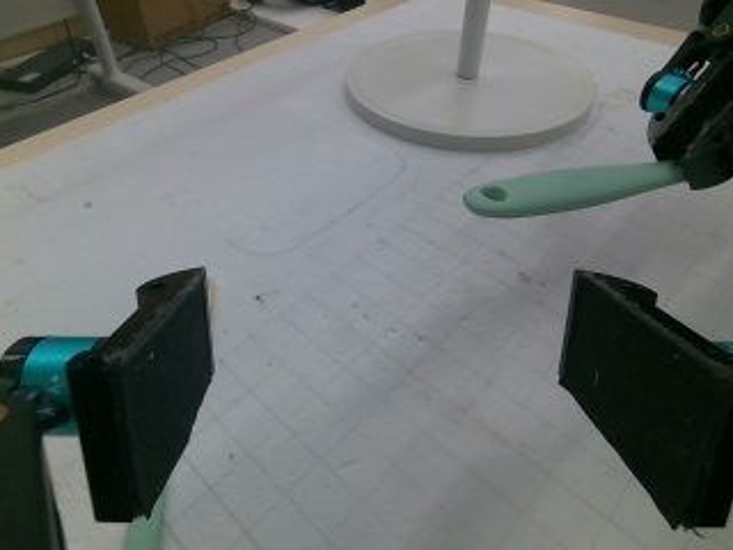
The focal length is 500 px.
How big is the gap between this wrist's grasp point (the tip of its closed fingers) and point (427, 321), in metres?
0.15

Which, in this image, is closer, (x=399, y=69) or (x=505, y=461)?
(x=505, y=461)

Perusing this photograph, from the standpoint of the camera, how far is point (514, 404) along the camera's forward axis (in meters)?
0.23

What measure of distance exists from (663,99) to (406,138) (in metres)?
0.20

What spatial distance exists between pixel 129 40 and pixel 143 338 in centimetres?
242.6

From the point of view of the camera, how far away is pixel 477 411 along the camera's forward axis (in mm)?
222

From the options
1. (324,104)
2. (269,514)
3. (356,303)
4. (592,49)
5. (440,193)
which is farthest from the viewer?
(592,49)

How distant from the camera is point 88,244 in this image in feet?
0.97

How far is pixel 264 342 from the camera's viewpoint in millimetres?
247

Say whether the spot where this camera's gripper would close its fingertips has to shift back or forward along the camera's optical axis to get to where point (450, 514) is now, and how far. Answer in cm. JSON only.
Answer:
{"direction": "forward", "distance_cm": 7.8}

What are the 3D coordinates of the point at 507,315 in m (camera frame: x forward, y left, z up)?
(0.260, -0.072, -0.021)

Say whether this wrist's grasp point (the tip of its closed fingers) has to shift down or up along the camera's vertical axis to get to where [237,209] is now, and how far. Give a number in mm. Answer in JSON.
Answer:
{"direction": "up", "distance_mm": 50}

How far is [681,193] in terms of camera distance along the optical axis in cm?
33.4

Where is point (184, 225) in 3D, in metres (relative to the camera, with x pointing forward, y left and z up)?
(0.310, 0.116, 0.031)

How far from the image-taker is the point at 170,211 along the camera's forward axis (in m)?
0.32

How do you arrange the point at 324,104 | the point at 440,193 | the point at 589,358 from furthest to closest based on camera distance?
the point at 324,104 → the point at 440,193 → the point at 589,358

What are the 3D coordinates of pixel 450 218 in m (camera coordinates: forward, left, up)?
(0.315, -0.052, 0.035)

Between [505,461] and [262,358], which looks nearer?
[505,461]

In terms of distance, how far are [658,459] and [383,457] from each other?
0.14 metres

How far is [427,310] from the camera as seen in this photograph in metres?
0.26

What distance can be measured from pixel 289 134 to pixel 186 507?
0.924ft

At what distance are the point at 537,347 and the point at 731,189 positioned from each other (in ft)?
0.66

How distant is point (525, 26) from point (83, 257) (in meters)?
0.50

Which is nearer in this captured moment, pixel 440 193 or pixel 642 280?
pixel 642 280

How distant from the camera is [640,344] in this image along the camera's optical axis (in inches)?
3.15

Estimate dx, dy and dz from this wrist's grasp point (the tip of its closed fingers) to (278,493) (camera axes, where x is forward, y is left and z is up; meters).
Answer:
(0.081, 0.038, -0.080)

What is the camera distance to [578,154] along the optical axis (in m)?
0.37
